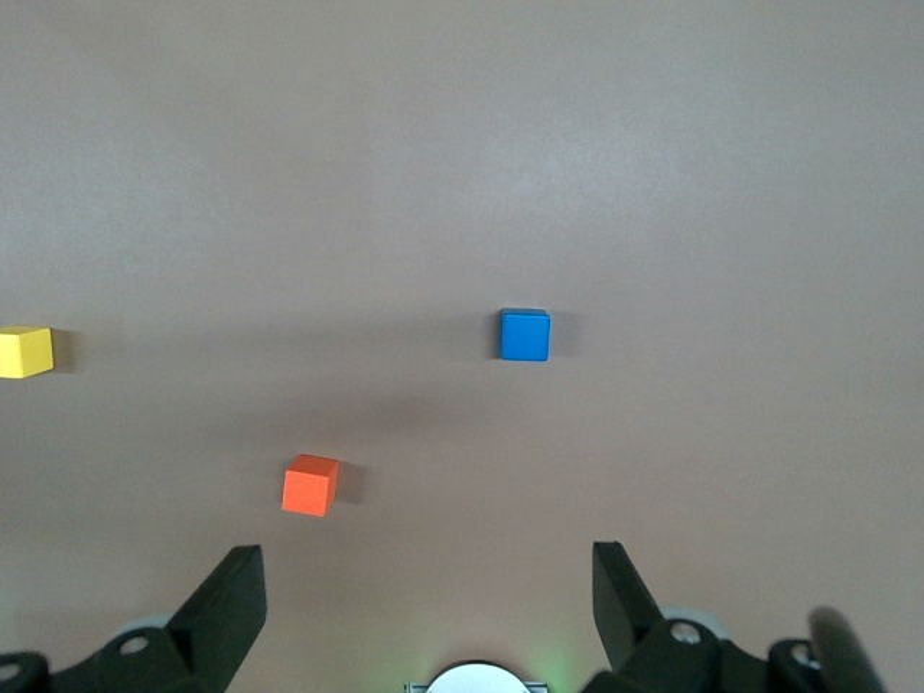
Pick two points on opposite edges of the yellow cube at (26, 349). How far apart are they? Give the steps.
Actual size ≈ 5.5 cm
Opposite edges: (26, 327), (26, 376)
Size in pixels = 376 − 327 = 49 px
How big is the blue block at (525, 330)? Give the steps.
Actual size ≈ 5.3 cm
Opposite edges: (525, 309), (525, 360)
Size in pixels = 360 − 309 = 51 px
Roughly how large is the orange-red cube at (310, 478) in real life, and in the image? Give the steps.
Actual size ≈ 6.3 cm
Opposite edges: (305, 512), (314, 457)
Size in pixels = √((314 − 305)² + (512 − 457)²) = 56 px
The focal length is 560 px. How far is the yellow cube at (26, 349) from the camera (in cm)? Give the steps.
Depth = focal length × actual size ÷ size in pixels = 560 × 5.5 ÷ 49 = 62.9 cm
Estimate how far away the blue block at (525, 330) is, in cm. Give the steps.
Depth = focal length × actual size ÷ size in pixels = 560 × 5.3 ÷ 51 = 58.2 cm
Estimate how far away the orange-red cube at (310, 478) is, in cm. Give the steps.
Depth = focal length × actual size ÷ size in pixels = 560 × 6.3 ÷ 56 = 63.0 cm
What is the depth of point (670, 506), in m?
0.668
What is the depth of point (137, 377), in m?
0.659
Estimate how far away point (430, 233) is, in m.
0.615
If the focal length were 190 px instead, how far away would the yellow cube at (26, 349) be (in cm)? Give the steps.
Depth = focal length × actual size ÷ size in pixels = 190 × 5.5 ÷ 49 = 21.3 cm
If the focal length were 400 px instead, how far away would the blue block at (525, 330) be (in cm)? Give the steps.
Depth = focal length × actual size ÷ size in pixels = 400 × 5.3 ÷ 51 = 41.6 cm
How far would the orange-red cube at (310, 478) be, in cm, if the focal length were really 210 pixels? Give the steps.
Depth = focal length × actual size ÷ size in pixels = 210 × 6.3 ÷ 56 = 23.6 cm
